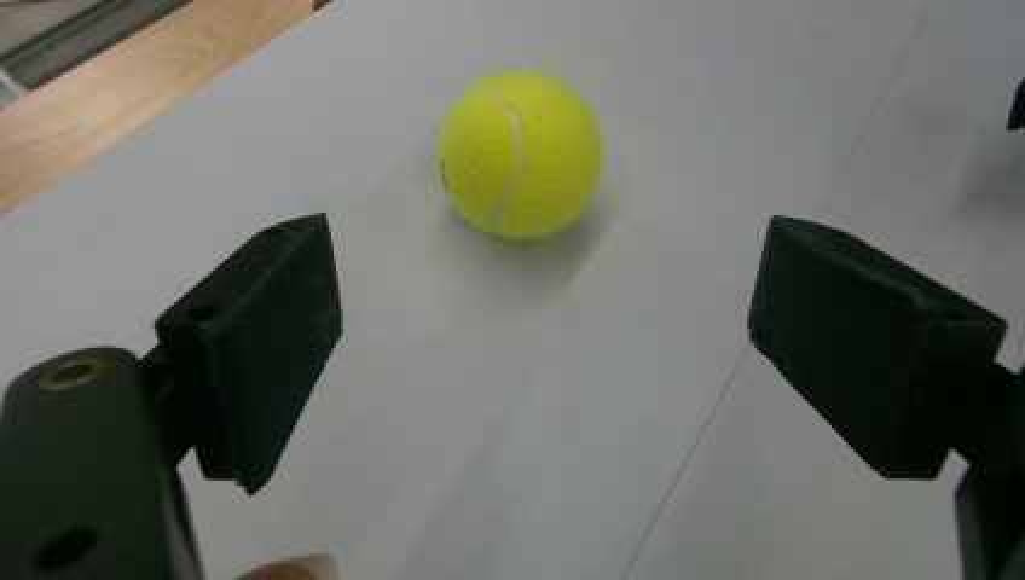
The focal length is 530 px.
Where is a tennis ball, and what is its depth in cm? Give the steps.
Location: (520, 136)
Opposite edges: (519, 73), (519, 238)
Size in the image = 238 - 73 = 165 px
Actual size ≈ 6.2 cm
Depth = focal length * actual size / size in the image = 530 * 6.2 / 165 = 19.9 cm
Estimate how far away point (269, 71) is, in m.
0.29
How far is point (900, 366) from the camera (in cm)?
7.0
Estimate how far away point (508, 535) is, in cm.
17.6
